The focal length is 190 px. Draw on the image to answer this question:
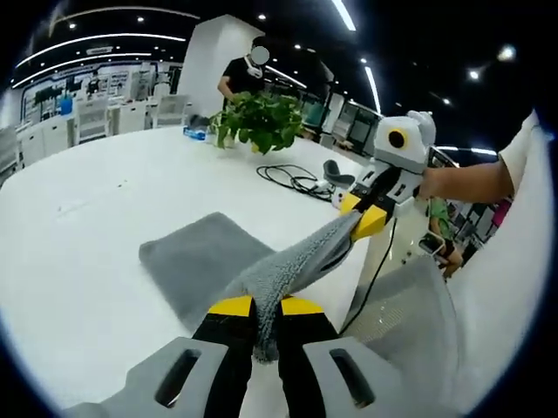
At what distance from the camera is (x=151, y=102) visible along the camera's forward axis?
194.2 centimetres

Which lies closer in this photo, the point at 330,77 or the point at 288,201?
the point at 288,201

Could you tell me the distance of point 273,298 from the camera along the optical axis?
103mm

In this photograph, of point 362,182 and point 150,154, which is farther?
point 150,154

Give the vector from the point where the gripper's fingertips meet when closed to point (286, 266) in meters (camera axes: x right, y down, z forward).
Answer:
(0.011, -0.013, 0.001)

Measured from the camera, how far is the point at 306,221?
499mm

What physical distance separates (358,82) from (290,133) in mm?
4943

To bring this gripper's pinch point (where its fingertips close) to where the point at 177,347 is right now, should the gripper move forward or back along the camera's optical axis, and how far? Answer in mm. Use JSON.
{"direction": "back", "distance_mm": 76}

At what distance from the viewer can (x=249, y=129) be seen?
0.654m

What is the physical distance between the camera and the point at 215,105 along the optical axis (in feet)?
8.855

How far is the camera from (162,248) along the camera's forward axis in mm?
286

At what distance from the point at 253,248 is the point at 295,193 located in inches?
12.28

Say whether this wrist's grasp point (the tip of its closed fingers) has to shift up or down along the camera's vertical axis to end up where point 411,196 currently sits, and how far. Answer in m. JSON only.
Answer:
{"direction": "up", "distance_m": 0.071}

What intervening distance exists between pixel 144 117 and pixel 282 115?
97.11 inches

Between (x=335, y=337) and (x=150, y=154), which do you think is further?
(x=150, y=154)

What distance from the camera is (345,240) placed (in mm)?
184

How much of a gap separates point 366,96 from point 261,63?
4.599 m

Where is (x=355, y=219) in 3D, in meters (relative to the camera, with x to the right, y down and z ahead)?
(0.090, 0.008, 0.191)

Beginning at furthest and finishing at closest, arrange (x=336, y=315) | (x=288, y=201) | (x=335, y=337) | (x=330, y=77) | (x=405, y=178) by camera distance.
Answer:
(x=330, y=77)
(x=288, y=201)
(x=336, y=315)
(x=405, y=178)
(x=335, y=337)

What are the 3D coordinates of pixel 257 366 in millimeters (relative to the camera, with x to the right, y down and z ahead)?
(-21, 201, 179)

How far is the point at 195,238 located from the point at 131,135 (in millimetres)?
839

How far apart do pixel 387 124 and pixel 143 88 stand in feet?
12.488

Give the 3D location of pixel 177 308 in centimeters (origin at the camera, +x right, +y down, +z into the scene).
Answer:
(-13.8, 13.8, 21.2)

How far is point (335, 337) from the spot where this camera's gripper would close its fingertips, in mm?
69

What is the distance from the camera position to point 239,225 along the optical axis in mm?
407

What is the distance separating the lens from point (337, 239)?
0.554 ft

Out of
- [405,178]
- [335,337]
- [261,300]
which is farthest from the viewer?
[405,178]
